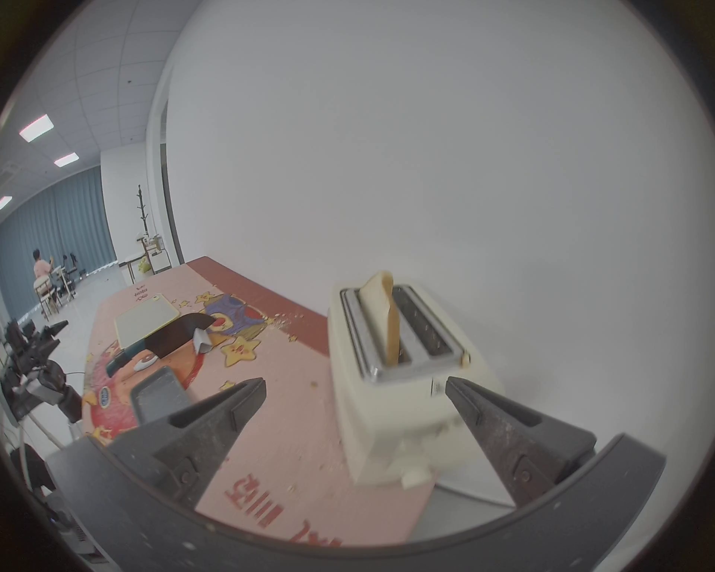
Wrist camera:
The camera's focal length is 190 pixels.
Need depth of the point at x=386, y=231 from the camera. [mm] Its depth is about 282 mm.
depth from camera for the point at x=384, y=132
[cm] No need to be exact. Close to 22 cm.
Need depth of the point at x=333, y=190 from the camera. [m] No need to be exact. 0.31 m, roughly.
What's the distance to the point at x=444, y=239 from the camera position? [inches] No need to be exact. 9 in or so.
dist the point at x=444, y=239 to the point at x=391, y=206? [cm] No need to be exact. Roughly 9 cm in a straight line.
